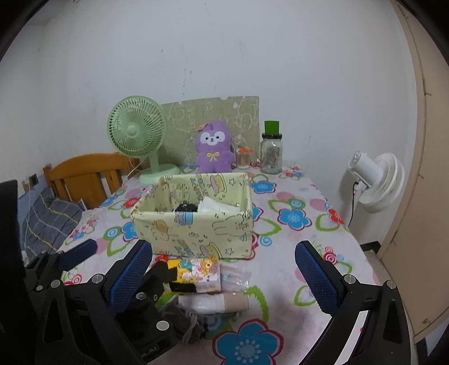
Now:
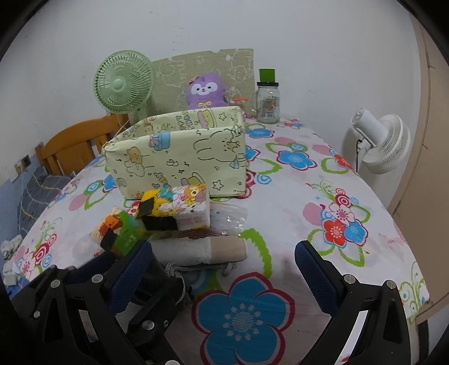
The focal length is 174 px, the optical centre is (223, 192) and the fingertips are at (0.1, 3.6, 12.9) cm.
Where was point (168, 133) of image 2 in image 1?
[191, 214]
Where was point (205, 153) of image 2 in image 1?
[221, 230]
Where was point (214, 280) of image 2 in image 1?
[227, 324]
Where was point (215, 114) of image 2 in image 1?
[226, 179]
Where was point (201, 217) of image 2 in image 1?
[214, 284]
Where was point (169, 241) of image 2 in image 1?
[194, 297]
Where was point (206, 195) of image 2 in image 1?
[218, 267]
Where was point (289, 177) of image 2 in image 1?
[287, 239]
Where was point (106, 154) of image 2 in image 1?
[134, 219]
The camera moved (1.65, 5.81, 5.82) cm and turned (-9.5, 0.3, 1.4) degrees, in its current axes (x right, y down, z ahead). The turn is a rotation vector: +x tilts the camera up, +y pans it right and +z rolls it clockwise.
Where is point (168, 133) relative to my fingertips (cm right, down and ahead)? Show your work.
Same point in image 1: (191, 214)
Lens distortion: too large to triangulate
Depth ≈ 18.1 cm
Right of the camera ≈ -6.2 cm
Down from the camera ≈ -6.6 cm
Offset = (right, down, depth) - fingertips = (-6.2, -6.6, 18.1) - (0.1, 3.6, 12.9) = (-6.3, -10.2, 5.2) cm
Is that point where the fingertips would close? no
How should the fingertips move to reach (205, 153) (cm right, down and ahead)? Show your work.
Same point in image 1: (221, 230)
Lens distortion: small
Corrected for the turn = (221, 230) rotated by (9.5, -0.3, -1.4) degrees = (221, 201)
Disparity in y = 201 - 153 = 48 px
Pixels from centre = 201 - 192 = 9 px
Depth = (focal length * move down - pixels from centre * move ahead) / disparity = (174 * 5.81 - 9 * 5.82) / 48 = (1010.94 - 52.38) / 48 = 958.56 / 48 = 20.0 cm
Right of the camera = (x - centre x) * depth / focal length = (205 - 223) * 20.0 / 174 = -2.1 cm
Down from the camera = (y - centre y) * depth / focal length = (153 - 192) * 20.0 / 174 = -4.5 cm
Offset = (right, down, depth) - fingertips = (-2.1, -4.5, 20.0) - (0.1, 3.6, 12.9) = (-2.2, -8.1, 7.1) cm
Is that point where the fingertips would close? no
